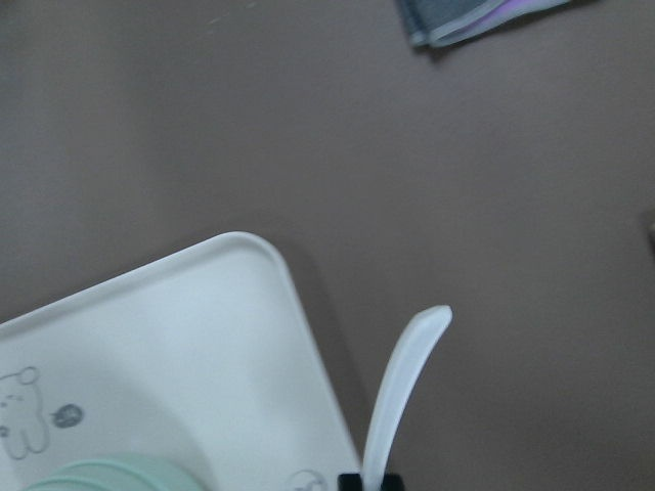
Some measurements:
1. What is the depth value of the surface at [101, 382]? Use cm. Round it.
Roughly 34 centimeters.
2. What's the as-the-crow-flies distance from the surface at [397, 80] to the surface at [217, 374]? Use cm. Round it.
Best guess: 22 centimeters.
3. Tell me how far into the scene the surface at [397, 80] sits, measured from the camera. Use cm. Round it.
28 centimeters.
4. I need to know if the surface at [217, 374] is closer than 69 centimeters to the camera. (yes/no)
Yes
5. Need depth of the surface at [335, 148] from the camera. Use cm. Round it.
About 29 centimeters.
